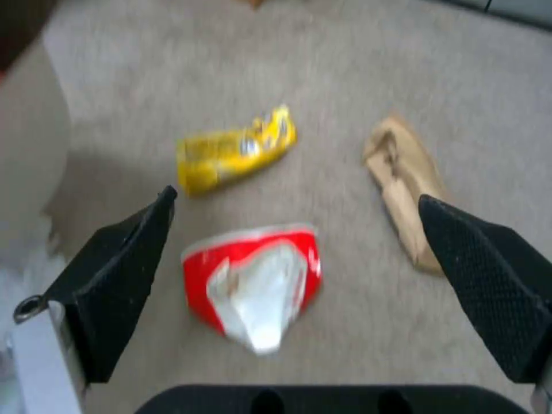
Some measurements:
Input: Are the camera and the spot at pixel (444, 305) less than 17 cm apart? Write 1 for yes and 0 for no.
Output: 0
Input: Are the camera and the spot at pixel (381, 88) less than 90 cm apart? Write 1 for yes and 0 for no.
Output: 1
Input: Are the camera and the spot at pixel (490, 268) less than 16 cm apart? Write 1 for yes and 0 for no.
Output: 1
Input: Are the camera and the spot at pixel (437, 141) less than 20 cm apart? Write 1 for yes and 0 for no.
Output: 0
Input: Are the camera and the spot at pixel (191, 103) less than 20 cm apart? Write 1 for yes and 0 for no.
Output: 0
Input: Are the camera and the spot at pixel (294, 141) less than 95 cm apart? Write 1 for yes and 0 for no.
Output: 1
